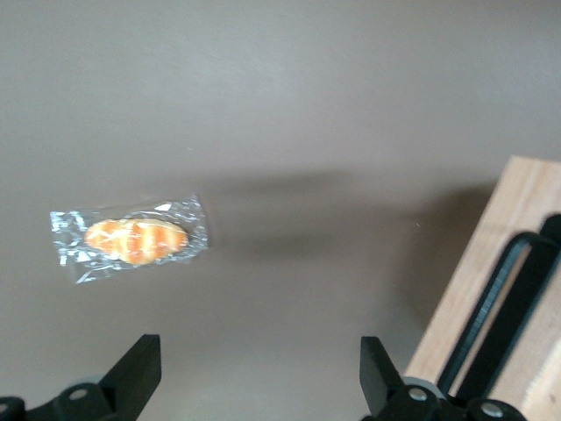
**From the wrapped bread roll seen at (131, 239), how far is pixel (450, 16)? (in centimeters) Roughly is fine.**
51

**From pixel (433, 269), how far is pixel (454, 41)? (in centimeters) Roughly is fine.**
33

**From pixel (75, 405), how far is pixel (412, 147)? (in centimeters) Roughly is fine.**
48

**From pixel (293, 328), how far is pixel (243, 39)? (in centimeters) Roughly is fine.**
43

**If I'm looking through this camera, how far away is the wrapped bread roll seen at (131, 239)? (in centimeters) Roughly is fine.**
45

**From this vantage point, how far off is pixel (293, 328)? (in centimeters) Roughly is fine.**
55

